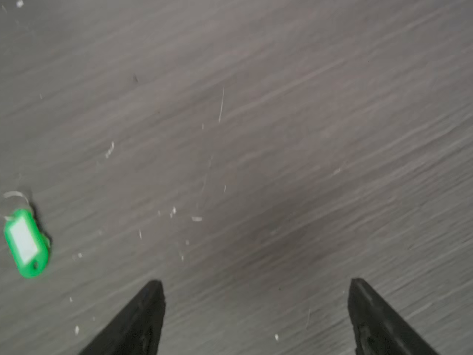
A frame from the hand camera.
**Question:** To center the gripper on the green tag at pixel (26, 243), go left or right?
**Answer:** left

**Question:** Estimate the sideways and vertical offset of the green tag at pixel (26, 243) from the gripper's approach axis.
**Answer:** left 160 mm and down 46 mm

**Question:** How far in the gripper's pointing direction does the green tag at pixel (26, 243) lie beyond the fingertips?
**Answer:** 68 mm

